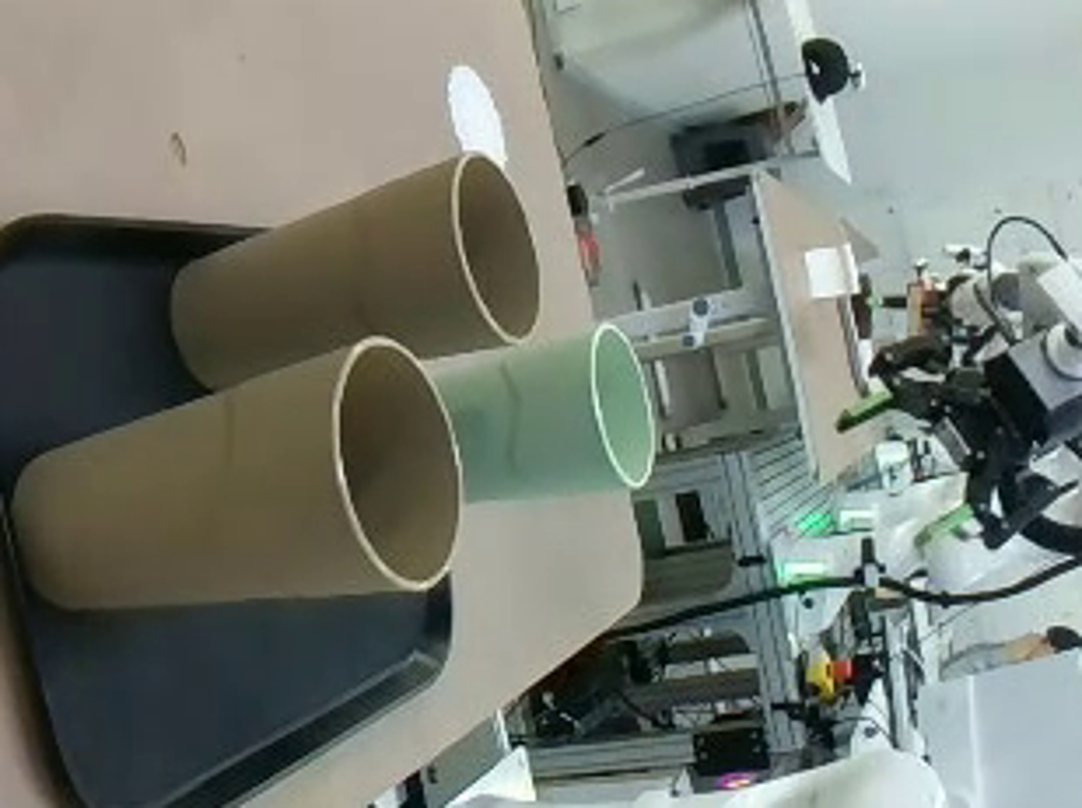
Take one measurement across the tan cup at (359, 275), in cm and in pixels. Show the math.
Real size ≈ 16.4 cm
Endpoints: (173, 313), (530, 241)
Size in pixels = √((530 − 173)² + (313 − 241)²) = 364 px
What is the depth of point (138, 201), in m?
0.54
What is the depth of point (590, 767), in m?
2.79
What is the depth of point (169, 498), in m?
0.42
